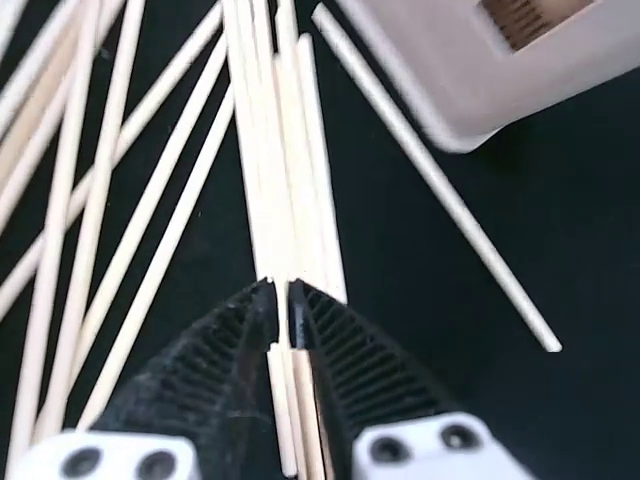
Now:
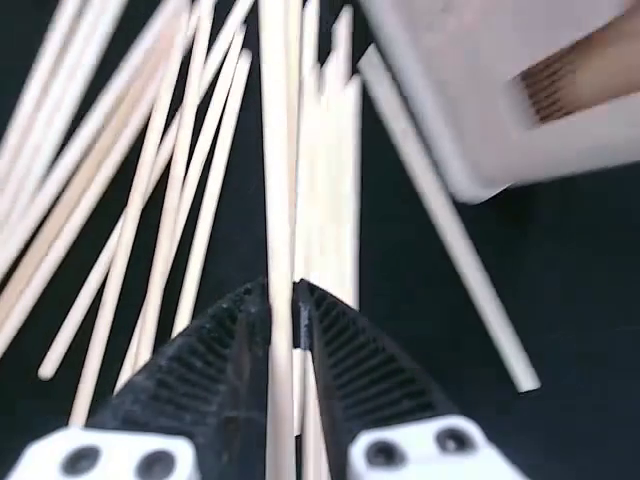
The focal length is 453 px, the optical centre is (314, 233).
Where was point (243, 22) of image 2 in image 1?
out of view
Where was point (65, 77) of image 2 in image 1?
out of view
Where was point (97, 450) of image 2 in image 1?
on the gripper
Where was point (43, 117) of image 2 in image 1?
out of view
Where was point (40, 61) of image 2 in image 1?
out of view
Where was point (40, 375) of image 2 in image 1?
out of view
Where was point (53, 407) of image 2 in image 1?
out of view
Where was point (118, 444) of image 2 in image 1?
on the gripper
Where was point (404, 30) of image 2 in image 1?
out of view
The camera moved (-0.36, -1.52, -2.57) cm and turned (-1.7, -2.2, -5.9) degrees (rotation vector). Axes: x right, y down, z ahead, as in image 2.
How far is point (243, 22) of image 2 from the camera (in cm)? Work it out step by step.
Match in image 1: out of view, so can't triangulate
Estimated depth ≈ 20.5 cm
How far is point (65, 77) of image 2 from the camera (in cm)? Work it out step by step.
Match in image 1: out of view, so can't triangulate
Estimated depth ≈ 18.5 cm
